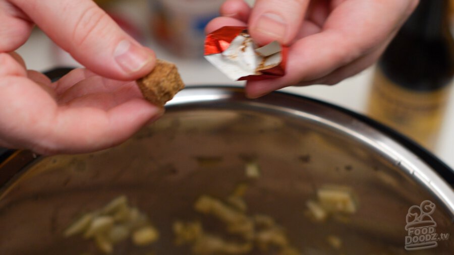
Question: Camera-to-red foil wrapper @ (225,43) range, in inches? Tell me briefly.
Answer: Depth: 11.4 inches.

Question: Range to point (160,179), in inches? Tell me briefly.
Answer: Looks like 15.2 inches.

Question: nearer the camera? point (277,150) or point (367,36)
Tell me briefly.
Answer: Point (367,36), I think.

